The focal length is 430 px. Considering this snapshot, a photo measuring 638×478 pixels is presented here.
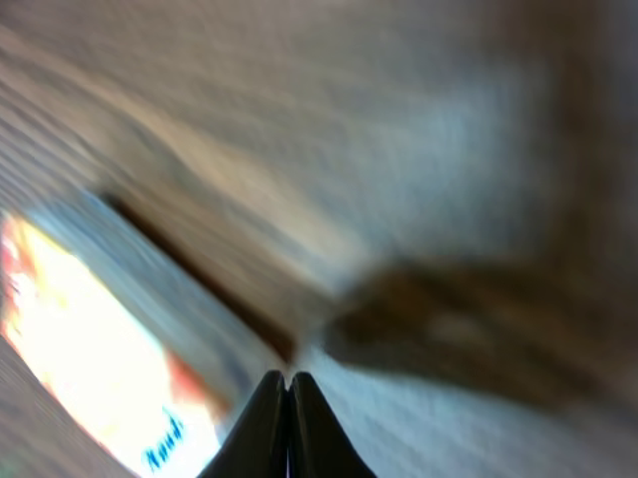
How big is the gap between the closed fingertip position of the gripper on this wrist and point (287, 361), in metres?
0.018

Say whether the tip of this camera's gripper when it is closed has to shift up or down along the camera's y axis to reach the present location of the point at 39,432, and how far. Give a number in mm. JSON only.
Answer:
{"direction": "down", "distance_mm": 55}

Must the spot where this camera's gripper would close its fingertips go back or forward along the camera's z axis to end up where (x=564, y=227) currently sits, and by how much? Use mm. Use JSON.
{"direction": "back", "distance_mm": 17}

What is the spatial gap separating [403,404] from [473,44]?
0.252ft

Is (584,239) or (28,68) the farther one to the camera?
(28,68)

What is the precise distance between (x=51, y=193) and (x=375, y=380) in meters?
0.116

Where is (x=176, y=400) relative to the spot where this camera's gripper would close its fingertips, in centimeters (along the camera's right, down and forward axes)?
(-2.6, 0.3, 0.3)

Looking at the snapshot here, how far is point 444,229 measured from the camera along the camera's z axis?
0.283 ft

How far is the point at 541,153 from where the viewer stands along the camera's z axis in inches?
2.98

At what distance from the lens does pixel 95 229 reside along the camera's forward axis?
0.108 meters

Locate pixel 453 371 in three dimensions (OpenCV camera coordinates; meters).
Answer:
(0.029, 0.028, 0.094)

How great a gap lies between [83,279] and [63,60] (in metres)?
0.063

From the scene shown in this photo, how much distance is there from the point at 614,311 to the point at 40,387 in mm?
203

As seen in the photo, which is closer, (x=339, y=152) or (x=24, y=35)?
(x=339, y=152)

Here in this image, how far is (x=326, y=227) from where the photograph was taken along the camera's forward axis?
9.7cm

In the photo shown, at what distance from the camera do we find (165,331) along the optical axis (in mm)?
98

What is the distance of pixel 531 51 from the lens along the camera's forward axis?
0.236 feet

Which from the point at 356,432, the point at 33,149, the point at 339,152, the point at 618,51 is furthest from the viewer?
the point at 33,149

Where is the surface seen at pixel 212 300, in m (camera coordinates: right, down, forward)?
(-0.028, 0.016, 0.112)

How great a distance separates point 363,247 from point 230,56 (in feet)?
0.168

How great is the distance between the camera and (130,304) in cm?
9.9

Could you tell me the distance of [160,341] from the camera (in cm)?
9.7

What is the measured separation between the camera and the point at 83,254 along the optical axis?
0.332 feet

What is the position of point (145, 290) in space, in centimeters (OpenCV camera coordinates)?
(-4.2, 1.2, 10.2)

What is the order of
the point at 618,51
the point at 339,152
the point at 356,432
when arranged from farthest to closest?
the point at 356,432
the point at 339,152
the point at 618,51

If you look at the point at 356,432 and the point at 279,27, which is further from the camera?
the point at 356,432

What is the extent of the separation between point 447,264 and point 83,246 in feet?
0.279
